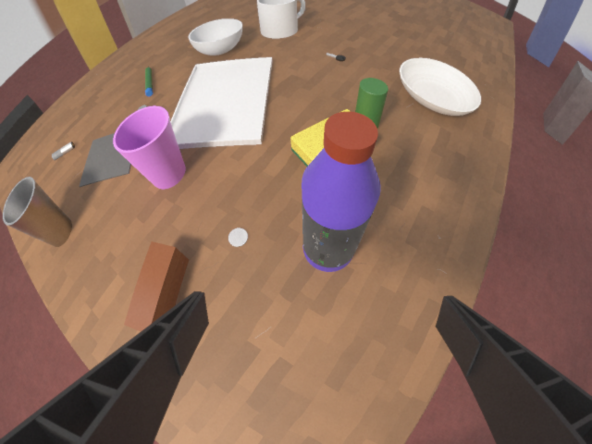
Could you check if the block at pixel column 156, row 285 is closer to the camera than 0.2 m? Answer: no
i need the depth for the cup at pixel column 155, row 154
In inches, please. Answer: I'd estimate 11.2 in.
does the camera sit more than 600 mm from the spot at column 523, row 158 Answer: yes
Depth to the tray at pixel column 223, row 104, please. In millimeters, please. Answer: About 416 mm.
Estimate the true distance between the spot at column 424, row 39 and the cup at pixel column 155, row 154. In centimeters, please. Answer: My estimate is 61.4 cm.
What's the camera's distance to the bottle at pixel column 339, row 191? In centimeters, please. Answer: Its depth is about 17.3 cm.
